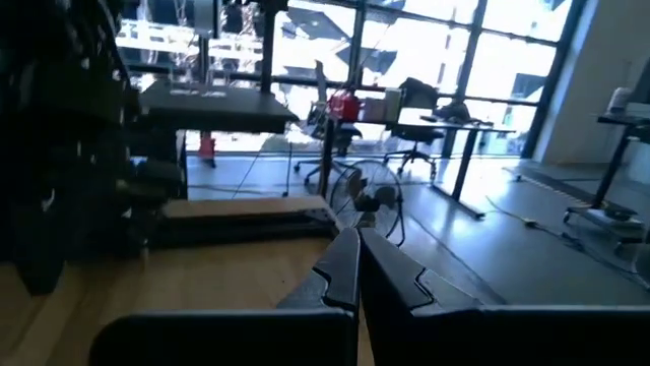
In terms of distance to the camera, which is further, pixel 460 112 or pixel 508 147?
pixel 508 147

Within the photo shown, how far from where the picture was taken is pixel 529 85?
4.62 m

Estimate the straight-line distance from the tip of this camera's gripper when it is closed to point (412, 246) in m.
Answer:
2.39

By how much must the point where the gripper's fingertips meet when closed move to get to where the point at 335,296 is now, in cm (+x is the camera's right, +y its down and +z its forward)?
(-1.0, 0.3, -4.6)

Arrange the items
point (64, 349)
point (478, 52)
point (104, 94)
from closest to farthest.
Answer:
point (104, 94)
point (64, 349)
point (478, 52)

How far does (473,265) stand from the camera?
7.351 ft

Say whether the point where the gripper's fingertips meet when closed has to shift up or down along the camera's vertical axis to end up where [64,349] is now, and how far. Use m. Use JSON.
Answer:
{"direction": "down", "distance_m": 0.155}

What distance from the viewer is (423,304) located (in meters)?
0.06

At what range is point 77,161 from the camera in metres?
0.23

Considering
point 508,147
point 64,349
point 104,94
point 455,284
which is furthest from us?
point 508,147

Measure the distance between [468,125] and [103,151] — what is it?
111.22 inches

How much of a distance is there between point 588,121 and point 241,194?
16.159ft

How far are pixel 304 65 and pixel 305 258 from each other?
10.805ft

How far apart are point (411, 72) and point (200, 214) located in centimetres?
387.7

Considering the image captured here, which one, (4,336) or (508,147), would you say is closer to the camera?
(4,336)

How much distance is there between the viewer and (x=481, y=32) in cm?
413.4

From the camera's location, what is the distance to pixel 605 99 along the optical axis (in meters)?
4.61

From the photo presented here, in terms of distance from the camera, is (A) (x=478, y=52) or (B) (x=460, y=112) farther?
(A) (x=478, y=52)

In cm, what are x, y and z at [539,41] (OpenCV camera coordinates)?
(280.4, -192.1, 440.7)

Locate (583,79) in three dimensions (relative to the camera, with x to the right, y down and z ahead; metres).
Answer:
(3.442, -1.424, 4.470)

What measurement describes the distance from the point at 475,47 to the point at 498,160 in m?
1.63

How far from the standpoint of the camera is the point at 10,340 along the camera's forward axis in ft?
1.14

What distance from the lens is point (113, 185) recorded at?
0.25m

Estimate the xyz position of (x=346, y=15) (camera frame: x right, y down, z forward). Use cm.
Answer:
(16.8, -179.3, 351.2)

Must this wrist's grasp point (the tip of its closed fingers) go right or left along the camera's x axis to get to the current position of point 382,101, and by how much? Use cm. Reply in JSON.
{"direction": "right", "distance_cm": 36.3}

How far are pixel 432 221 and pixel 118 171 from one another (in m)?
2.77

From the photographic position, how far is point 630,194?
12.129 ft
